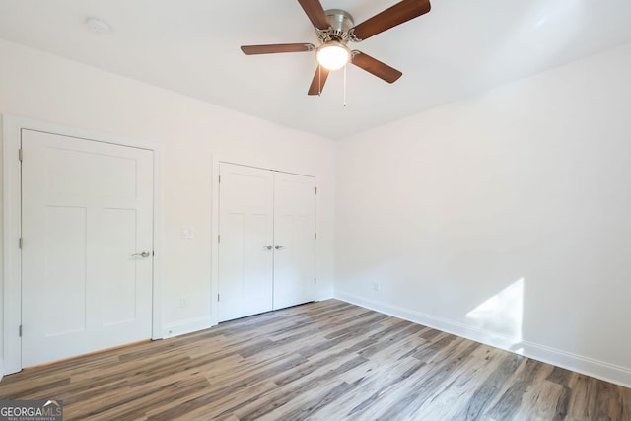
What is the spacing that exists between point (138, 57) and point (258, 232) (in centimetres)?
229

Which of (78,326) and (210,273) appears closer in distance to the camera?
(78,326)

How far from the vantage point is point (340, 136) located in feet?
14.8

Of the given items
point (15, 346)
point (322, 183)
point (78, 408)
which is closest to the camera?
point (78, 408)

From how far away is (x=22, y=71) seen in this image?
2.26 metres

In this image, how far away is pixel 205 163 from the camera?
3.24 meters

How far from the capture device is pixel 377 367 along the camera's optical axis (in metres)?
2.43

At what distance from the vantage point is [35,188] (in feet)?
7.57

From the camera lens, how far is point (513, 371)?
239 centimetres

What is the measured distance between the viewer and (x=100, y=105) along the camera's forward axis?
2.60m

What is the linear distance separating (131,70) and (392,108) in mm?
2887

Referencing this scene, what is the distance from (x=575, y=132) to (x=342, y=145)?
9.55 ft

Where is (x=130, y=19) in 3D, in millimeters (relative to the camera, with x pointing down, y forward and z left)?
(-1399, 1950, 1353)

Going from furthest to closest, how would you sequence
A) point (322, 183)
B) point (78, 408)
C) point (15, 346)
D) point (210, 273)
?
1. point (322, 183)
2. point (210, 273)
3. point (15, 346)
4. point (78, 408)

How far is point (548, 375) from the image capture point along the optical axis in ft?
7.64

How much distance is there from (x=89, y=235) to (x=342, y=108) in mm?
3063

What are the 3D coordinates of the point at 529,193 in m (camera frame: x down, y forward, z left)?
(-0.17, 2.65, -2.13)

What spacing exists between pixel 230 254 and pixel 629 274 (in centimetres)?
388

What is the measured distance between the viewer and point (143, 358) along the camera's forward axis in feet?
8.22

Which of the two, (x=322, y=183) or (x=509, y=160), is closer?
(x=509, y=160)

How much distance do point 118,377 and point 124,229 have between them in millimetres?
1332

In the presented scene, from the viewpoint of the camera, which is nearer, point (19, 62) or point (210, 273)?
point (19, 62)

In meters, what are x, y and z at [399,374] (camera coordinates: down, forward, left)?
(1.43, 2.32, -0.74)
